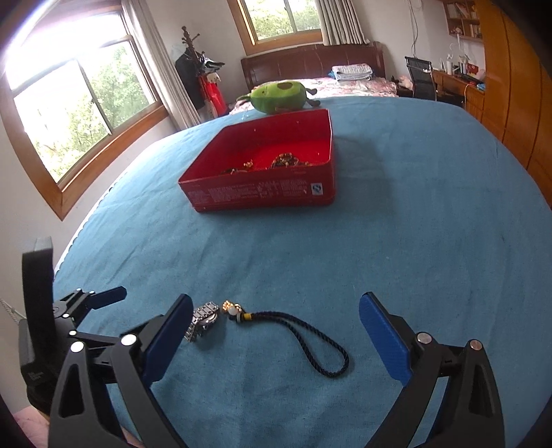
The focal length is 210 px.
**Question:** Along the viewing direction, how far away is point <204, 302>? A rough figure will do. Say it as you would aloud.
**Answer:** Twenty-five centimetres.

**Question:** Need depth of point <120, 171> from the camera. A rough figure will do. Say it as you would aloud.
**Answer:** One hundred thirty-two centimetres.

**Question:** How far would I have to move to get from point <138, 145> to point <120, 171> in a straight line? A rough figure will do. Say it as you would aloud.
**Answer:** Thirty-one centimetres.

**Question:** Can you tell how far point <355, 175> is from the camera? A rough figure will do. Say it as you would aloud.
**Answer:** Thirty-two centimetres.

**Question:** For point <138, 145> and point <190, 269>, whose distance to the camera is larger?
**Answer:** Point <138, 145>.

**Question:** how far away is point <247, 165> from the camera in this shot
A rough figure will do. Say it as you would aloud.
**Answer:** Forty-one centimetres.

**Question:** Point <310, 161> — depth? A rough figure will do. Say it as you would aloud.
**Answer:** Thirty-eight centimetres.

